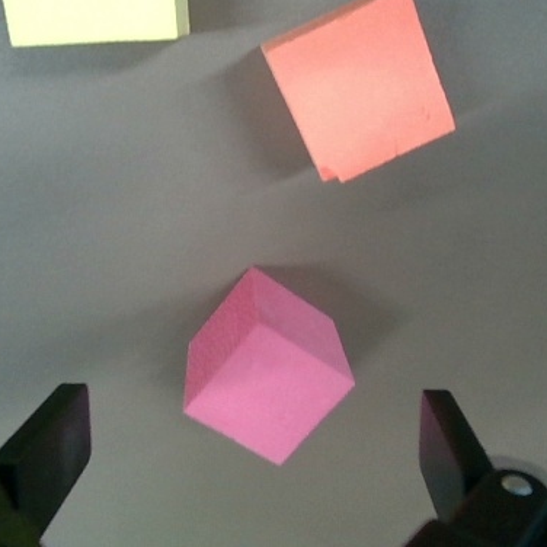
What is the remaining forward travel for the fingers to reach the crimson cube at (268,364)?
95 millimetres

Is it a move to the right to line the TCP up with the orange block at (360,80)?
yes

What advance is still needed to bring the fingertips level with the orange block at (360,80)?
67 millimetres

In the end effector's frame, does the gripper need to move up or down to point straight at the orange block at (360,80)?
up

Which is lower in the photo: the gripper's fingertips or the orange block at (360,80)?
the gripper's fingertips

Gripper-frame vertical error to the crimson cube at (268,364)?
down by 20 millimetres

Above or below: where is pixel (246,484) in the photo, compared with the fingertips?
below

